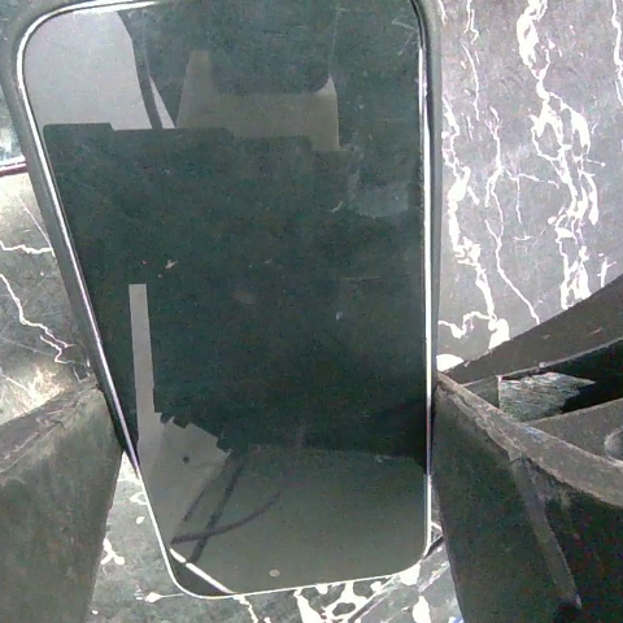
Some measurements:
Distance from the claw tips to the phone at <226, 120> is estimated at 0.074 m.
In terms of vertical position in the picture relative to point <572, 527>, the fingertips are further up.
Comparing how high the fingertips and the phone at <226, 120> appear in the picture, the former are lower.
